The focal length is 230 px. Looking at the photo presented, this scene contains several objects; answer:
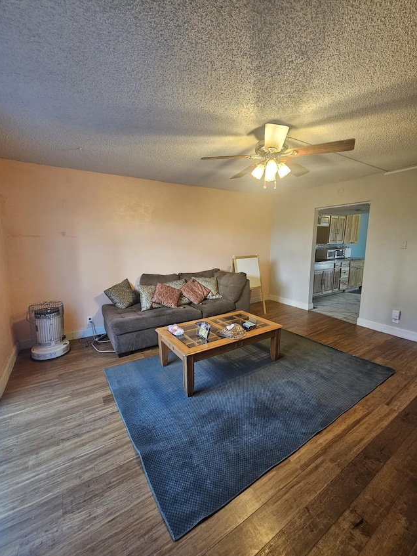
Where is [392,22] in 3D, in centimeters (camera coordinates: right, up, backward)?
(90, 125, -111)

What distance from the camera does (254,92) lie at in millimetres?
1612

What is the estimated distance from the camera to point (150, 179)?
3.75 meters

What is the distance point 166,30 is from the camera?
1144mm

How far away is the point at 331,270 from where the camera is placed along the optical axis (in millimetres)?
5859

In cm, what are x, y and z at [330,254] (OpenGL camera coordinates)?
(314, 60, -580)

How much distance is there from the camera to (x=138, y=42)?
3.98 feet

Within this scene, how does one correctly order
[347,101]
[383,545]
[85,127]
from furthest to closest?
[85,127] > [347,101] > [383,545]

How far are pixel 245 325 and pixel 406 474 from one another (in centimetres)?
163

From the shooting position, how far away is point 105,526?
1157 mm

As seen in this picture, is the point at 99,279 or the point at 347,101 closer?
the point at 347,101

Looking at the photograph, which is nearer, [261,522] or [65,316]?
[261,522]

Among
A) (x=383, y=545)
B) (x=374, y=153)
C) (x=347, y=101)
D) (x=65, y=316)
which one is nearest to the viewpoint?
(x=383, y=545)

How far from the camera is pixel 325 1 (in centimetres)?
102

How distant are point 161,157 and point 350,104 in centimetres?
197

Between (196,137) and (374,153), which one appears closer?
(196,137)

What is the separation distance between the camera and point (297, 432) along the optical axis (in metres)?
1.73

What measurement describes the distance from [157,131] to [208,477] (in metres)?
2.78

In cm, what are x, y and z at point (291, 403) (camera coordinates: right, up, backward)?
(75, -113, -203)

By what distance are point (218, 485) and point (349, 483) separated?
0.80 meters

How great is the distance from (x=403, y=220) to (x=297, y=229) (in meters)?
1.83

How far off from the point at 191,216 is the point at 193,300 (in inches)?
65.5

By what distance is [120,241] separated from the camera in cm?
366
